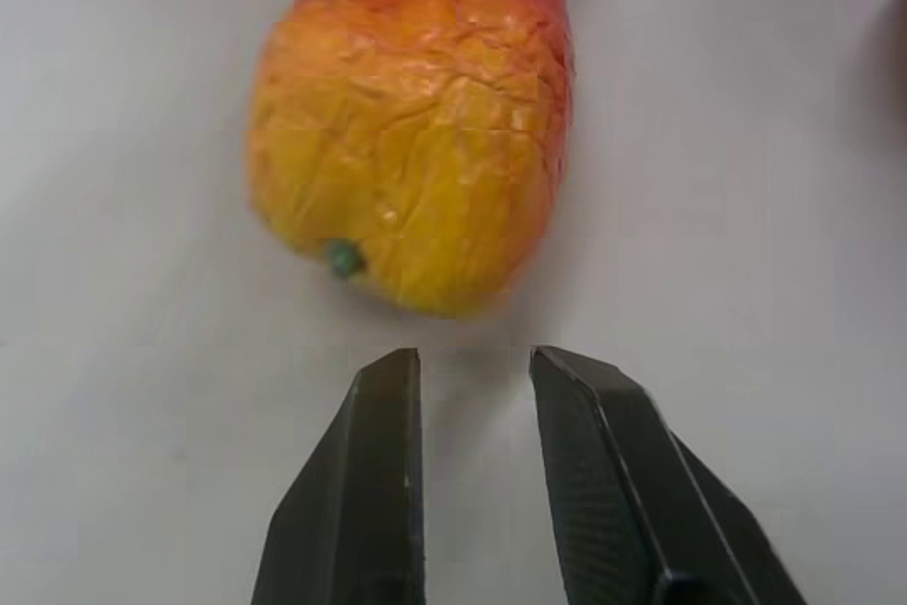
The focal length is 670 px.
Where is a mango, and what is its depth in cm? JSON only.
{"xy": [409, 134], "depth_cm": 9.3}
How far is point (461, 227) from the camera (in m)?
0.093
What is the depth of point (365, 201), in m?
0.097
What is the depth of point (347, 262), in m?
0.101
